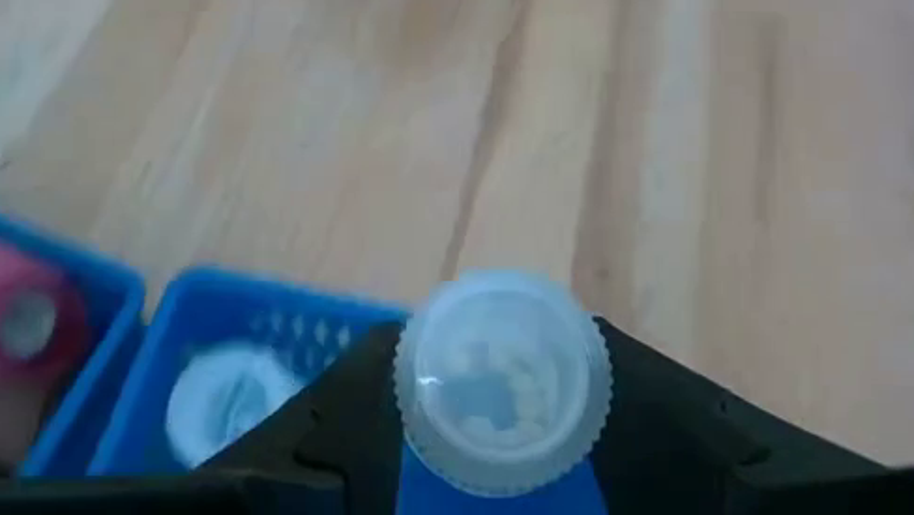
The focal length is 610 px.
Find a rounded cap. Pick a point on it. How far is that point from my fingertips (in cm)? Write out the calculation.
Where the fingertips would meet: pixel (490, 340), depth ≈ 11.0 cm
Rounded cap: pixel (501, 353), depth ≈ 8.9 cm
Ahead = object depth - fingertip depth = 8.9 - 11.0 = -2.1 cm
Right of the fingertips ≈ 0.0 cm
Down from the fingertips ≈ -0.2 cm
Distance = √(ahead² + right² + down²) = √((-2.1)² + 0.0² + (-0.2)²) = 2.1 cm
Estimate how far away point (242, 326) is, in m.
0.174
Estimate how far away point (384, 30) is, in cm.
28.4
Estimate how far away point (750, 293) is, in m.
0.230
